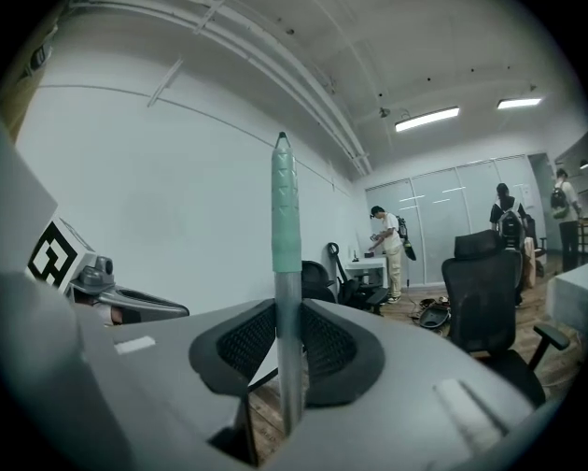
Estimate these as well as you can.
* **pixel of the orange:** Orange not found.
